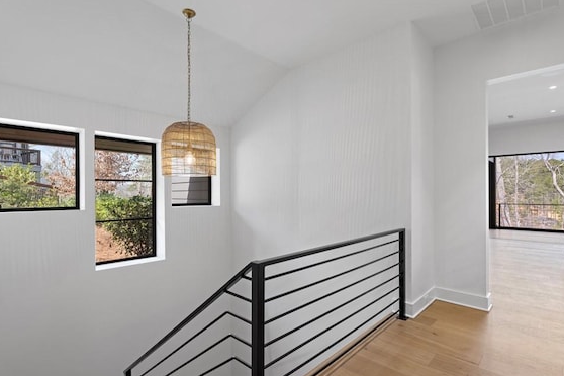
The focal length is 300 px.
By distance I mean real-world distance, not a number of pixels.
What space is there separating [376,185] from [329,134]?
2.84 ft

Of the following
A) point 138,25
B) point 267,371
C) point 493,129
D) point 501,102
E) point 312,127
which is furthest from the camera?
point 493,129

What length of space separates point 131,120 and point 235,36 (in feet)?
5.88

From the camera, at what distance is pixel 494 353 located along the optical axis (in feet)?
7.11

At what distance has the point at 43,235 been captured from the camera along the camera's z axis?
331 cm

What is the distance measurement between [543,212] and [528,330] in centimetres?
732

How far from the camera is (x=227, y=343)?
5.00 m

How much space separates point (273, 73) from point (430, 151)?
2.22 meters

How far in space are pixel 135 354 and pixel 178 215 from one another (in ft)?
6.11

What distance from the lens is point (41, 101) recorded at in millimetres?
3339

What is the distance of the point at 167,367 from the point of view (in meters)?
4.21

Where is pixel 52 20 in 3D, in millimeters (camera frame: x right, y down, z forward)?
(-1960, -1426, 2677)

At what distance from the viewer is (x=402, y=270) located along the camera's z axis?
2.78m

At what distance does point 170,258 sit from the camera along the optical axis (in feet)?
14.0

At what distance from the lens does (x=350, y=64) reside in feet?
10.9

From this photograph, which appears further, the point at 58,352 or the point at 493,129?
the point at 493,129

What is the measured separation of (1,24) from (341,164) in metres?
3.28

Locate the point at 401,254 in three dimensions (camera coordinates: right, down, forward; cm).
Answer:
(113, 63, 277)

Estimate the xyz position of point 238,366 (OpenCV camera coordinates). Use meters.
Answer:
(-0.71, 2.90, 4.81)

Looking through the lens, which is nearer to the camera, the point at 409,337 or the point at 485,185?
the point at 409,337

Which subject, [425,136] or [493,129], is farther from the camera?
[493,129]

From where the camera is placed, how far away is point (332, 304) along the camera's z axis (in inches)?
135

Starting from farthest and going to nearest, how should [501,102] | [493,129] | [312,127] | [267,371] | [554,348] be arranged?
[493,129]
[501,102]
[267,371]
[312,127]
[554,348]
